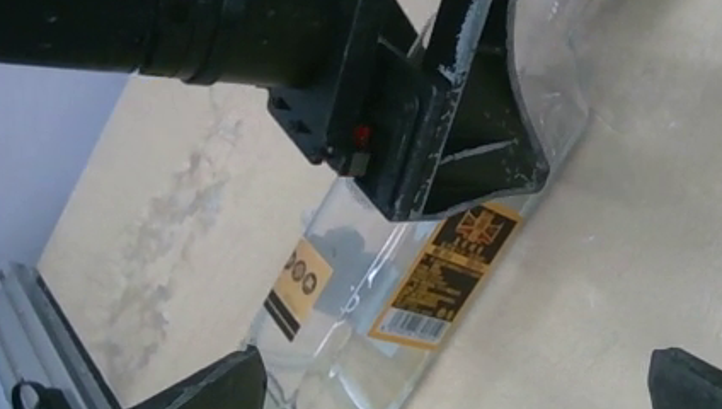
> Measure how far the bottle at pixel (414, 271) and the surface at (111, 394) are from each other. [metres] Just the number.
0.323
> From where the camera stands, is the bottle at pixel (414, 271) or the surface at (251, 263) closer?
bottle at pixel (414, 271)
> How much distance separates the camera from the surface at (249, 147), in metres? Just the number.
0.518
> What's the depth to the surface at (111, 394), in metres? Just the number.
0.549
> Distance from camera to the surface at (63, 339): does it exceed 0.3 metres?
yep
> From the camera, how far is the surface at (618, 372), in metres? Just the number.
0.274
